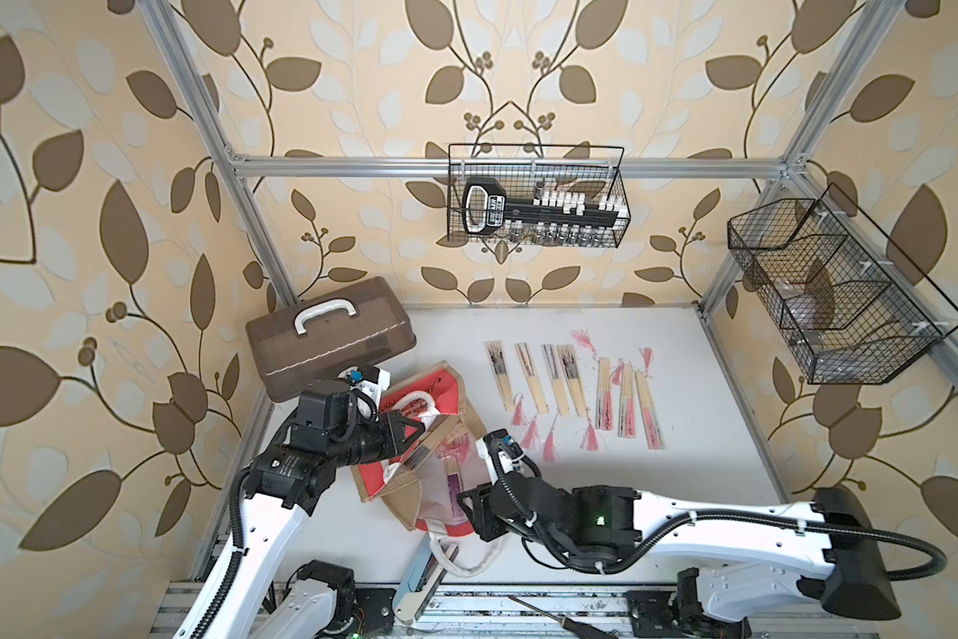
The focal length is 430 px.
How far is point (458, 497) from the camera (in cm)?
66.9
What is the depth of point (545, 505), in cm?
49.8
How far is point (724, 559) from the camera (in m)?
0.448
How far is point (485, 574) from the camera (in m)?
0.799
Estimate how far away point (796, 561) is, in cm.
41.5
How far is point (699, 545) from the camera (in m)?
0.451
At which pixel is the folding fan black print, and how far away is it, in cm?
(495, 347), 112.2 cm
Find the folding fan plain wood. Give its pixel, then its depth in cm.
(530, 438), 96.7 cm
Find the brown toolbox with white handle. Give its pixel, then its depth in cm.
(309, 340), 89.5 cm
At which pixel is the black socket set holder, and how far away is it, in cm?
(600, 222), 85.6 cm
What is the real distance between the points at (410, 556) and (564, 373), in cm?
54.1
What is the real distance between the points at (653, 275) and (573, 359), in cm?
33.3
